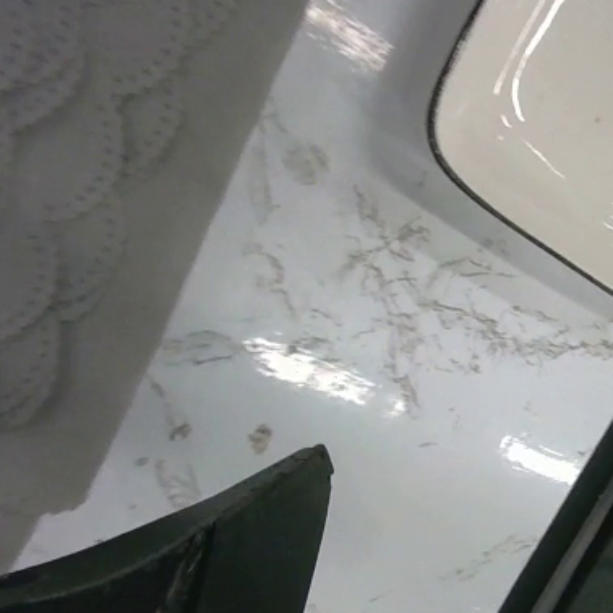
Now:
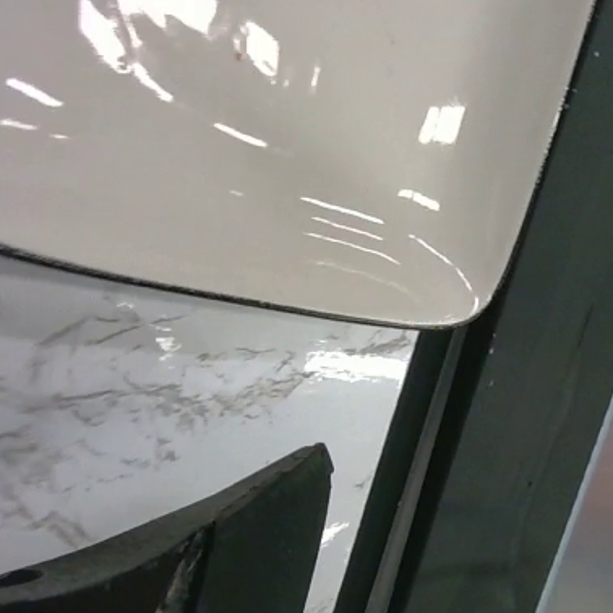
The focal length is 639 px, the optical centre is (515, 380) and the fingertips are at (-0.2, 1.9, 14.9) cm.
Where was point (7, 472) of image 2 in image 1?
[396, 339]
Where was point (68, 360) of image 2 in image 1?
[448, 281]
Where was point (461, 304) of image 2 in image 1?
out of view
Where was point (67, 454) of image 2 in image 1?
[426, 341]
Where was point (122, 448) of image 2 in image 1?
[453, 350]
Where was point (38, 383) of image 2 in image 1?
[429, 289]
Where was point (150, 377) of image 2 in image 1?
[483, 309]
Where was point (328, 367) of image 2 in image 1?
[586, 347]
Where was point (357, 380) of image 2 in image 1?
[602, 366]
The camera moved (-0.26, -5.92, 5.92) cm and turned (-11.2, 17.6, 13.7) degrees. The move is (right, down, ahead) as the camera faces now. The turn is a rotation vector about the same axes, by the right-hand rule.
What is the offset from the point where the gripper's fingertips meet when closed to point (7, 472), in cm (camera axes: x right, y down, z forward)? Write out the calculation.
In image 1: (396, 339)
Lens distortion: small
With the camera's turn undone = (396, 339) rotated by (11.2, -17.6, -13.7) degrees = (143, 258)
Parallax in y = 258 - 472 = -214 px
Pixels from centre = 258 - 380 = -122 px
Depth = (focal length · move down - pixels from centre · move ahead) / parallax = (639 · (-5.92) - (-122) · 5.92) / (-214) = (-3782.88 - (-722.24)) / (-214) = -3060.64 / (-214) = 14.3 cm
Right of the camera ≈ -11.6 cm
Down from the camera ≈ 2.1 cm
Offset = (right, down, depth) - fingertips = (-11.6, 2.1, 14.3) - (-0.2, 1.9, 14.9) = (-11.4, 0.2, -0.6) cm
Between the fingers? no
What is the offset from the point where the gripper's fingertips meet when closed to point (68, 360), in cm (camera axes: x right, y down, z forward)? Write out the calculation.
In image 1: (448, 281)
Lens distortion: small
With the camera's turn undone = (448, 281) rotated by (11.2, -17.6, -13.7) degrees = (186, 179)
Parallax in y = 179 - 360 = -181 px
Pixels from centre = 179 - 380 = -201 px
Depth = (focal length · move down - pixels from centre · move ahead) / parallax = (639 · (-5.92) - (-201) · 5.92) / (-181) = (-3782.88 - (-1189.92)) / (-181) = -2592.96 / (-181) = 14.3 cm
Right of the camera = (x - centre x) · depth / focal length = (68 - 515) · 14.3 / 639 = -10.0 cm
Down from the camera = (y - centre y) · depth / focal length = (360 - 380) · 14.3 / 639 = -0.4 cm
Offset = (right, down, depth) - fingertips = (-10.0, -0.4, 14.3) - (-0.2, 1.9, 14.9) = (-9.8, -2.3, -0.6) cm
Between the fingers? no
